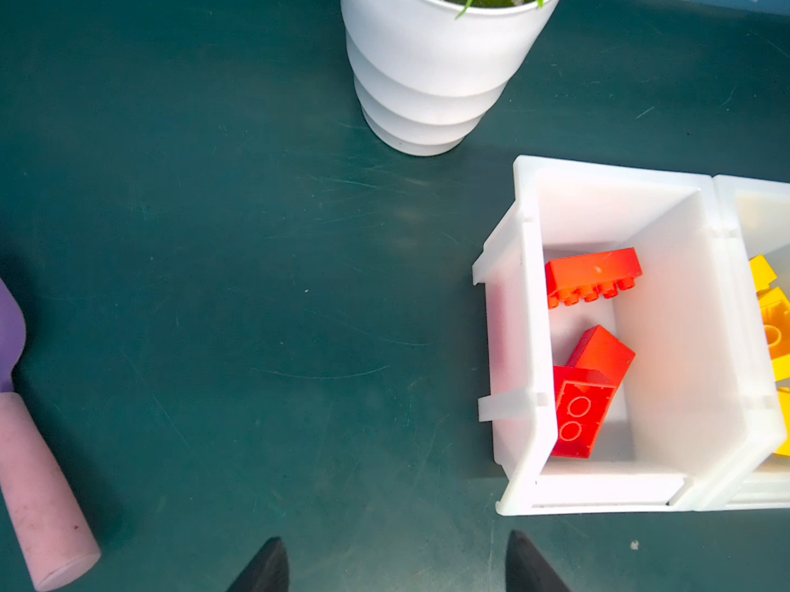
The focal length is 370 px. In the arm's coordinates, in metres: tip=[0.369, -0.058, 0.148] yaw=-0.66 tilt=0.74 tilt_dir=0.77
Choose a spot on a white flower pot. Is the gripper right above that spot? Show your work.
White flower pot: pixel (421, 72)
Where the gripper would land: (361, 486)
Gap right in the picture ≈ 0.025 m
Gap up in the picture ≈ 0.208 m
Picture right, in the arm's axes = (cos(yaw), sin(yaw)) = (cos(-0.66), sin(-0.66)) = (0.790, -0.613)
Picture up, in the arm's axes = (-sin(yaw), cos(yaw)) = (0.613, 0.790)
Move = gap right * picture right + gap up * picture up = 0.025 * (0.790, -0.613) + 0.208 * (0.613, 0.790) = (0.147, 0.149) m
New position = tip + move = (0.369, -0.058) + (0.147, 0.149) = (0.516, 0.091) m
Distance to move = sqrt(0.147^2 + 0.149^2) = 0.209 m
Lined up (within 0.02 m)? 0.209 >= 0.02, so no
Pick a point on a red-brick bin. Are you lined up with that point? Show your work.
Red-brick bin: pixel (523, 317)
Where the gripper would land: (361, 486)
Gap right in the picture ≈ 0.076 m
Gap up in the picture ≈ 0.080 m
Picture right, in the arm's axes = (cos(yaw), sin(yaw)) = (cos(-0.66), sin(-0.66)) = (0.790, -0.613)
Picture up, in the arm's axes = (-sin(yaw), cos(yaw)) = (0.613, 0.790)
Move = gap right * picture right + gap up * picture up = 0.076 * (0.790, -0.613) + 0.080 * (0.613, 0.790) = (0.109, 0.017) m
New position = tip + move = (0.369, -0.058) + (0.109, 0.017) = (0.478, -0.041) m
Distance to move = sqrt(0.109^2 + 0.017^2) = 0.110 m
Lined up (within 0.02 m)? 0.110 >= 0.02, so no
